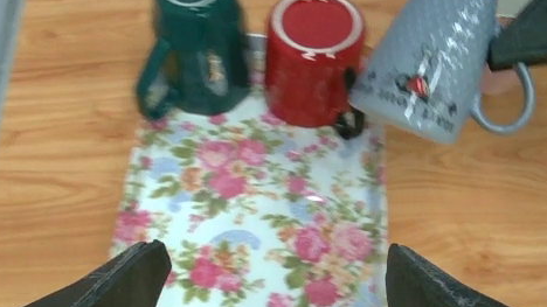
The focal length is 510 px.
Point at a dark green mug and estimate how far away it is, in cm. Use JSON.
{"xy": [194, 72], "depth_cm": 42.0}
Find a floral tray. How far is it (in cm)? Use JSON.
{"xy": [256, 193], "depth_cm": 43.0}
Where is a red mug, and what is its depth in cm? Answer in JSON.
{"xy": [314, 44], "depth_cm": 39.3}
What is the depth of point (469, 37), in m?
0.28
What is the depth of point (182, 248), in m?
0.41
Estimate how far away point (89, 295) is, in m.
0.10
